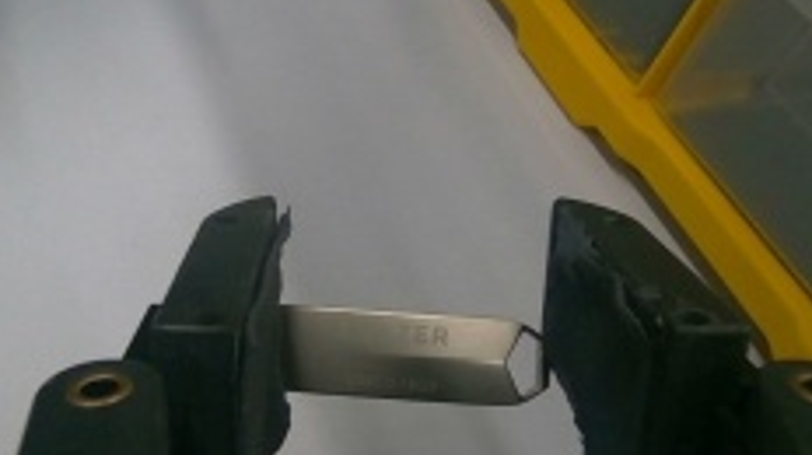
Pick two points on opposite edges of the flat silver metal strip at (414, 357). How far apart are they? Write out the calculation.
Actual span ≈ 1.1 cm
Endpoints: (412, 401), (418, 314)
Span in the image = √((418 − 412)² + (401 − 314)²) = 87 px
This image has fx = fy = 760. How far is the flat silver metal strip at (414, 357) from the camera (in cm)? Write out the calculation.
Distance from the camera = focal length × actual span ÷ span in the image = 760 × 1.1 ÷ 87 = 9.6 cm
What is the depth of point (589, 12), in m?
0.307
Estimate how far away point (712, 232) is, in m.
0.258
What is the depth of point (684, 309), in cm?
7.5
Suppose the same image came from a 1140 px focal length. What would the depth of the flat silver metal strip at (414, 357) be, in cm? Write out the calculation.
Distance from the camera = focal length × actual span ÷ span in the image = 1140 × 1.1 ÷ 87 = 14.4 cm
